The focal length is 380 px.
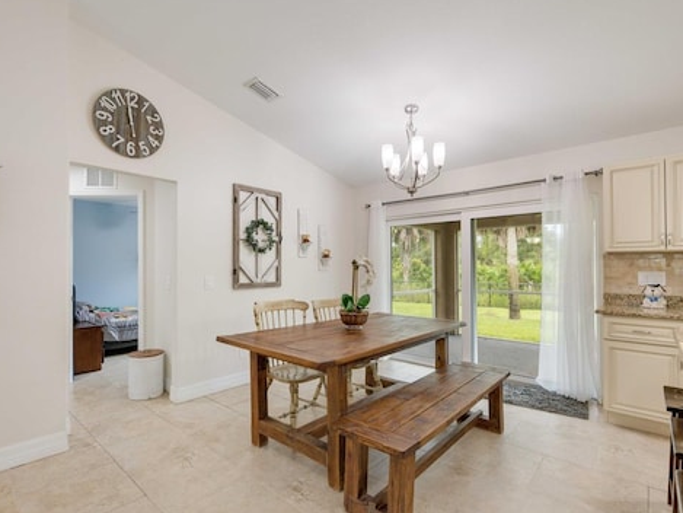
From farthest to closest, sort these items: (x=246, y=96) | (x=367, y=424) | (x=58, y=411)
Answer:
(x=246, y=96), (x=58, y=411), (x=367, y=424)

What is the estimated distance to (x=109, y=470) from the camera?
218 cm

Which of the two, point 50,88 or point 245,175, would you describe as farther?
point 245,175

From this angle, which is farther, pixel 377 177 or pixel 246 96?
pixel 377 177

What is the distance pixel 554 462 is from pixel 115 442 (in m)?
2.95

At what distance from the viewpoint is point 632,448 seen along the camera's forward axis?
275 cm

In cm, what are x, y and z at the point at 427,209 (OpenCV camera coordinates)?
(103, -58, 482)

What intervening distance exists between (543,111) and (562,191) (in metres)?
0.86

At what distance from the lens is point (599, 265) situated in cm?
374

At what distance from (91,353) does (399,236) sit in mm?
4164

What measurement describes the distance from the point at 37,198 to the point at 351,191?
12.6 feet

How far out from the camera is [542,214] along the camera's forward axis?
3.99m

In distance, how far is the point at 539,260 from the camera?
13.9 ft

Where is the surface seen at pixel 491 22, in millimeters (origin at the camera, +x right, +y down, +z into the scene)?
(918, -1454, 2497)

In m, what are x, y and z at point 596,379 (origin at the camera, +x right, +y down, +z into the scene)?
(2.31, 1.13, 3.65)

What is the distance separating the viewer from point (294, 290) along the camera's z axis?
4531 millimetres

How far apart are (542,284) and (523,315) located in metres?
0.56

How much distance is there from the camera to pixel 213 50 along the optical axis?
296cm

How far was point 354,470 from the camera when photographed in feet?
6.22

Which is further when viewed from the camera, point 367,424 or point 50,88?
point 50,88

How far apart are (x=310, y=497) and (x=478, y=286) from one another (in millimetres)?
3243

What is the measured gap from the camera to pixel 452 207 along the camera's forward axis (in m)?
4.63

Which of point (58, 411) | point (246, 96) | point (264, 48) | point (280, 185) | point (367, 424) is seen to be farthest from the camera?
point (280, 185)
